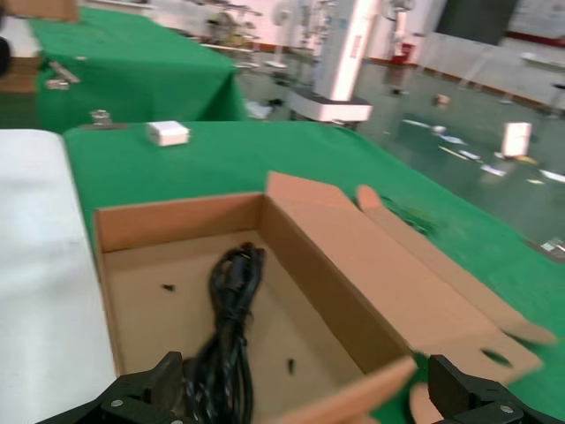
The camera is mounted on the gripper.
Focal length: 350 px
Q: Range to the spot at (388, 305)? In mm, please.
A: 291 millimeters
Q: Range to the spot at (458, 103)? In mm, please.
A: 5433 millimeters
Q: Range to the spot at (334, 255)? In mm, please.
A: 330 millimeters
Q: Range to the spot at (170, 289)? In mm, please.
A: 324 millimeters
Q: Range to the spot at (220, 131)? In mm, please.
A: 684 millimeters
Q: Range to the spot at (280, 260)? In mm, please.
A: 387 millimeters
